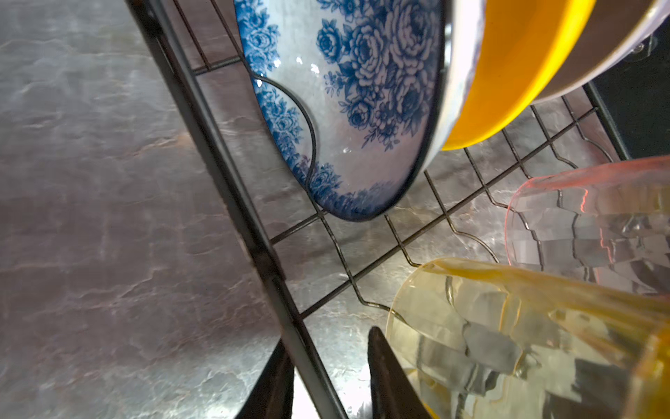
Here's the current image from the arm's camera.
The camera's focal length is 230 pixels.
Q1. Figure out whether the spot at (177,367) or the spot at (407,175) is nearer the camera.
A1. Checking the spot at (407,175) against the spot at (177,367), the one with less depth is the spot at (407,175).

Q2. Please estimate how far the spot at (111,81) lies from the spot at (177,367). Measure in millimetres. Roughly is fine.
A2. A string stretched from the spot at (111,81) to the spot at (177,367) would measure 150 mm.

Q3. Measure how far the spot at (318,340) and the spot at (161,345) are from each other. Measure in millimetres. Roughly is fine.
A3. The spot at (318,340) and the spot at (161,345) sit about 82 mm from each other.

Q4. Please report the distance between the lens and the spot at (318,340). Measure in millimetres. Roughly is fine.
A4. Along the camera's viewing axis, the spot at (318,340) is 139 mm out.

